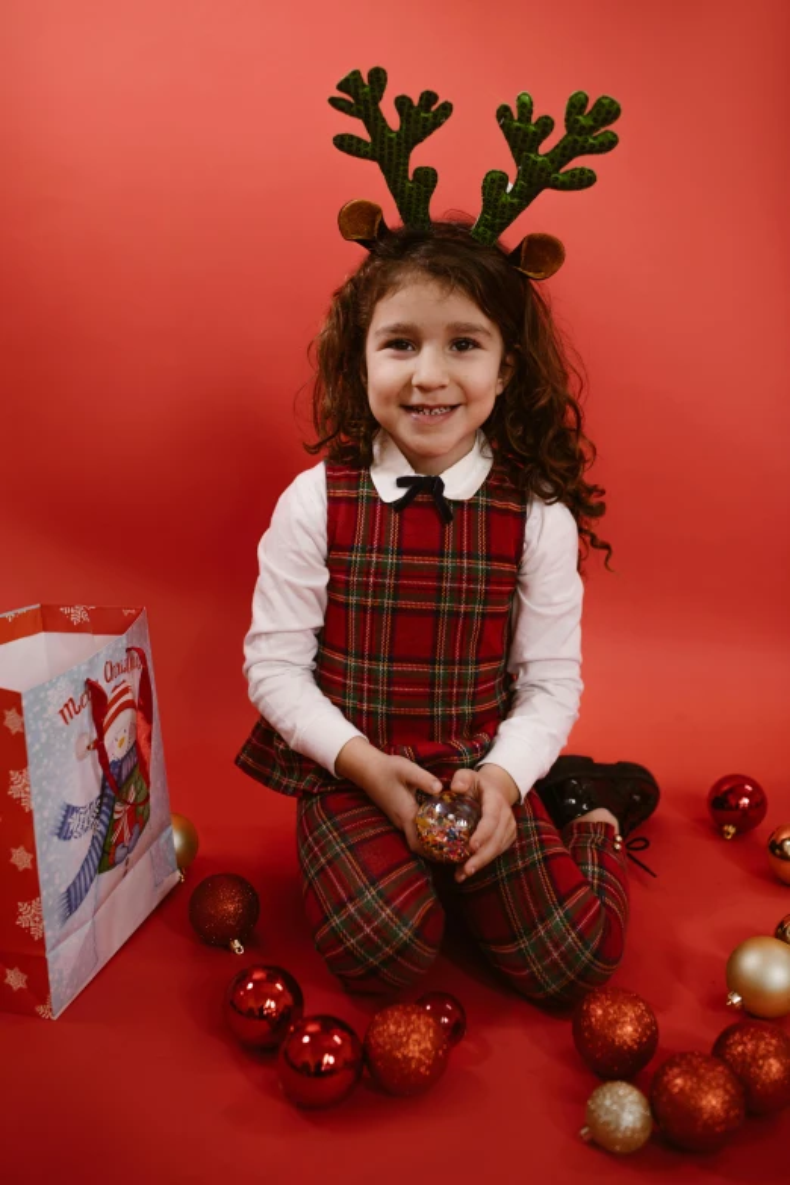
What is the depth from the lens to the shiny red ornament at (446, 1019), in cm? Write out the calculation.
Opposite edges: (424, 995), (459, 1041)
Actual size parallel to the image plane ~ 6.2 cm
Size in the image = sqrt((459 - 424)**2 + (1041 - 995)**2) = 58 px
Focal length ~ 1070 px
Distance from the camera = focal length * actual size / size in the image = 1070 * 6.2 / 58 = 114.4 cm
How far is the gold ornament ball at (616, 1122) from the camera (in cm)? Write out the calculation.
Opposite edges: (616, 1081), (616, 1155)
Actual size parallel to the image plane ~ 7.1 cm
Size in the image = 1155 - 1081 = 74 px
Distance from the camera = focal length * actual size / size in the image = 1070 * 7.1 / 74 = 102.7 cm
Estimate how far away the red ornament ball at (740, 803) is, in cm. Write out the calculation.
Opposite edges: (732, 774), (732, 840)
Actual size parallel to the image plane ~ 10.1 cm
Size in the image = 840 - 774 = 66 px
Distance from the camera = focal length * actual size / size in the image = 1070 * 10.1 / 66 = 163.7 cm
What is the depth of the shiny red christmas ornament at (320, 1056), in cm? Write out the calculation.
Opposite edges: (320, 1014), (320, 1108)
Actual size parallel to the image plane ~ 9.2 cm
Size in the image = 1108 - 1014 = 94 px
Distance from the camera = focal length * actual size / size in the image = 1070 * 9.2 / 94 = 104.7 cm
